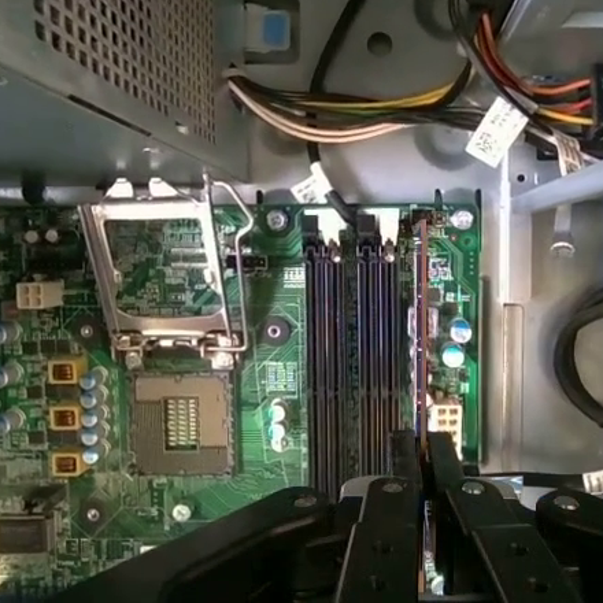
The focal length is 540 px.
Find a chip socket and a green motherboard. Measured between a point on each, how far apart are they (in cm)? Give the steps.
Chip socket: at (182, 414), depth ≈ 21.4 cm
Green motherboard: at (85, 459), depth ≈ 21.4 cm
Gap in the image plane ≈ 4.3 cm
Depth gap = 21.4 − 21.4 = 0.0 cm
Distance = √(gap in the image plane² + depth gap²) = √(4.3² + 0.0²) = 4.3 cm
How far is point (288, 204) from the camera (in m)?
0.209
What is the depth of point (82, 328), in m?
0.213
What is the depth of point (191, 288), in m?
0.212
